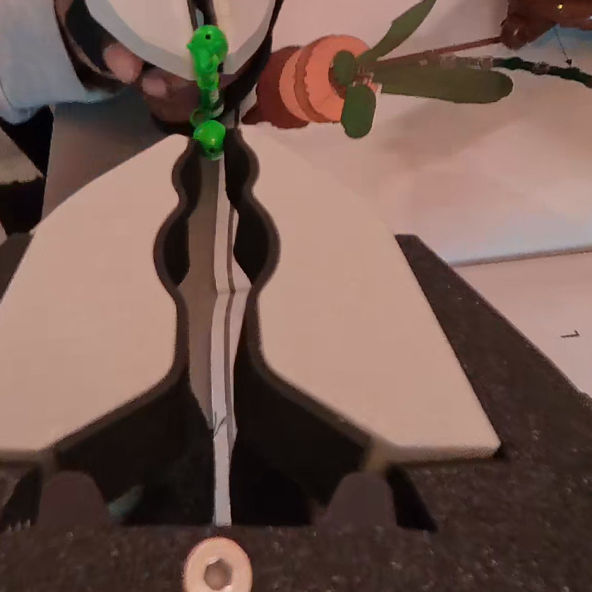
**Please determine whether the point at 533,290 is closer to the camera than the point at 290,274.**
No

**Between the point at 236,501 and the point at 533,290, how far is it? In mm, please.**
124

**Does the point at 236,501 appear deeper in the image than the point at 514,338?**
Yes

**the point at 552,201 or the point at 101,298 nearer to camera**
point at 101,298

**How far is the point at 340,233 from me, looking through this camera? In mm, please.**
96

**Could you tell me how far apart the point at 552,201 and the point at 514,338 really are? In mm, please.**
150

